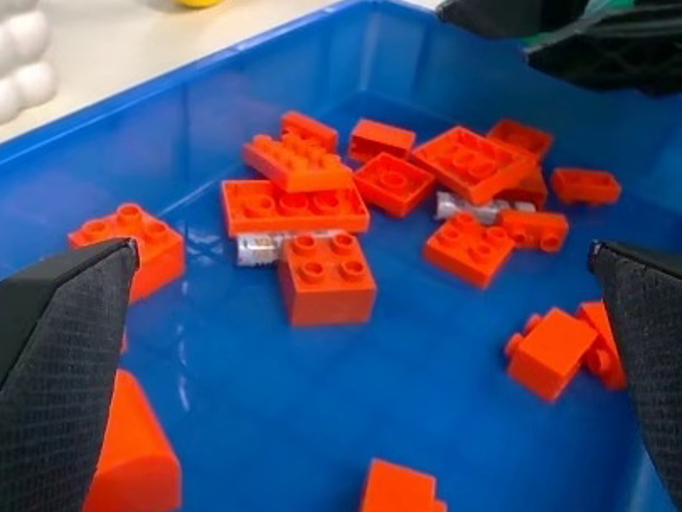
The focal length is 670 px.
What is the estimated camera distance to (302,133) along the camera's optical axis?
1.092ft

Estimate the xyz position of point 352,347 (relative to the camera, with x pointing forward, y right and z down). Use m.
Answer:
(0.246, 0.004, 0.034)

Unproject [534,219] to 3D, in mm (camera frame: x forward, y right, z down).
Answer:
(300, 86, -16)

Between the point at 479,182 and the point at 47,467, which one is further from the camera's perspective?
the point at 479,182

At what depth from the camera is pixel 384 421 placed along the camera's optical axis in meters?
0.22

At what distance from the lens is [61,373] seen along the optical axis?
0.07 metres

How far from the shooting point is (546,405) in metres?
0.24

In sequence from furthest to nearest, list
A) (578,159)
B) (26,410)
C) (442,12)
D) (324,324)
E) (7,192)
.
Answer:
(578,159) → (442,12) → (324,324) → (7,192) → (26,410)

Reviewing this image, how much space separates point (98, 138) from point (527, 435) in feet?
0.60

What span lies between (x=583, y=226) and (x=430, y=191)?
7.7 centimetres

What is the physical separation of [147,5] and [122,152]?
29.5 centimetres

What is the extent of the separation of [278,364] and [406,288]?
6.7 cm

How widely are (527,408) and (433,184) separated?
121 millimetres

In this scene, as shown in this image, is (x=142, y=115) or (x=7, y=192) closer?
(x=7, y=192)

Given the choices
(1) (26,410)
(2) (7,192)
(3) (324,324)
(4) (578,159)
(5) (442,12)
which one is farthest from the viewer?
(4) (578,159)

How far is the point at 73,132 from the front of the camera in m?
0.23

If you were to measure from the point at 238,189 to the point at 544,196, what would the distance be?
0.14 metres

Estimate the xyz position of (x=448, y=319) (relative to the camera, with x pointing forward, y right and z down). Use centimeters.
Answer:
(26.5, 4.2, 2.5)

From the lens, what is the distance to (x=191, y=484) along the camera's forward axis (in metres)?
0.20

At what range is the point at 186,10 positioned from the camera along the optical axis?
1.623 ft

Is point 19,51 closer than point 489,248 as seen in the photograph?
No

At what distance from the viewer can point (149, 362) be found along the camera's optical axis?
0.23 m

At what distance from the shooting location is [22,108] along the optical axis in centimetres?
34.1
